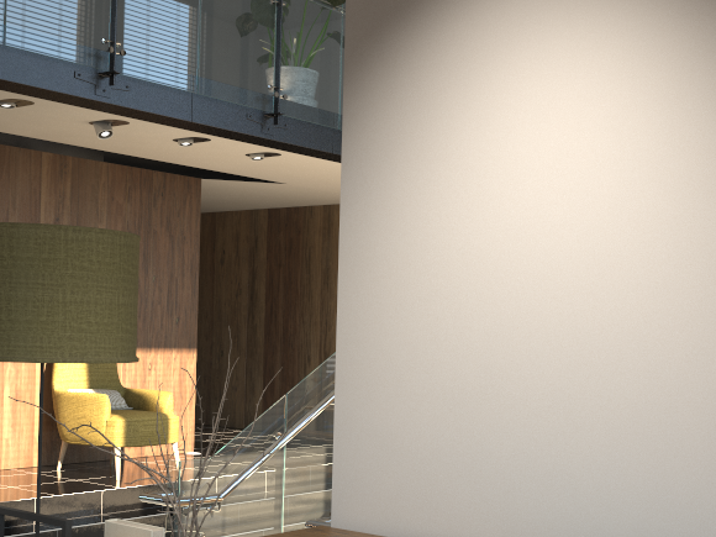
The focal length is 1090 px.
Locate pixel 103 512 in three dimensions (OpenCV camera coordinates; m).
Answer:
(-1.89, 1.82, 8.20)

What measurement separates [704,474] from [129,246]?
137 centimetres

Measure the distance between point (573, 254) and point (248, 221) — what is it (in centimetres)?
1164

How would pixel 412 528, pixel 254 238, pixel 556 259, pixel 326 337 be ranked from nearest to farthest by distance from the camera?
pixel 556 259, pixel 412 528, pixel 326 337, pixel 254 238

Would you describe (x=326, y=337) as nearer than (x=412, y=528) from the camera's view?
No

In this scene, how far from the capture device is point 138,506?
8.45 metres

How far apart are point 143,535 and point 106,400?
6.80m

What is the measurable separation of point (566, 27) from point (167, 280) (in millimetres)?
8737

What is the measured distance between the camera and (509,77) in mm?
2246

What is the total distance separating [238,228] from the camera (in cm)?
1372

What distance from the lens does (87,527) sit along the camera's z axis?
777 cm

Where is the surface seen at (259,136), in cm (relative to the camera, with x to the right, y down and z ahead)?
(-73, -99, 839)

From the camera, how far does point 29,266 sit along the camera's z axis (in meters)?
2.40

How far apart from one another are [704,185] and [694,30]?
0.29 m

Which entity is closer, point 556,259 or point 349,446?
point 556,259

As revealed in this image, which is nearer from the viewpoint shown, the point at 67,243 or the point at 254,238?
the point at 67,243

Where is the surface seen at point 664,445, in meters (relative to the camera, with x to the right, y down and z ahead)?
(0.56, 0.32, 1.97)

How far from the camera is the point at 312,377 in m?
6.37

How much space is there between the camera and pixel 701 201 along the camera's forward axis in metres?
1.96

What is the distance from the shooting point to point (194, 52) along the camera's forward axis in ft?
25.7

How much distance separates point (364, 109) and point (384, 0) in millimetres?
242

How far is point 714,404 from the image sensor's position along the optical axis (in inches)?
75.2

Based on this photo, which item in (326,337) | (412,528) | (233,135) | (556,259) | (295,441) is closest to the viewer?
(556,259)
